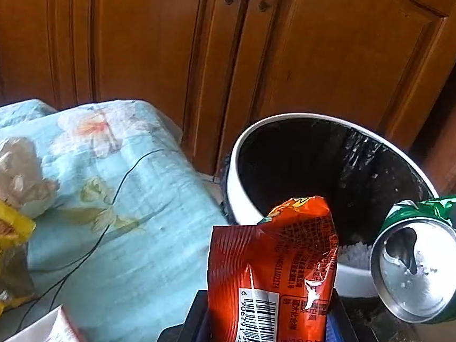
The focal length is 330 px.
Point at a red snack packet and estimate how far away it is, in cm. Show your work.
Pixel: (270, 307)
Edge pixels: (208, 300), (328, 301)
Apparent span = sqrt((328 - 208)^2 + (301 - 300)^2) = 120 px
True span: about 3.8 cm
Distance from the camera = focal length * true span / apparent span = 330 * 3.8 / 120 = 10.4 cm
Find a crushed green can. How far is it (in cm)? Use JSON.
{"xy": [430, 260], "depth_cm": 13.5}
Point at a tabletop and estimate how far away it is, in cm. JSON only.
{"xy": [134, 276], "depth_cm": 19.8}
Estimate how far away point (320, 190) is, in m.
0.391
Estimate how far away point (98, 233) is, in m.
0.213
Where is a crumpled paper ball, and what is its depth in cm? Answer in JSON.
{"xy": [15, 174], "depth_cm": 17.8}
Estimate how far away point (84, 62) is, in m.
0.714
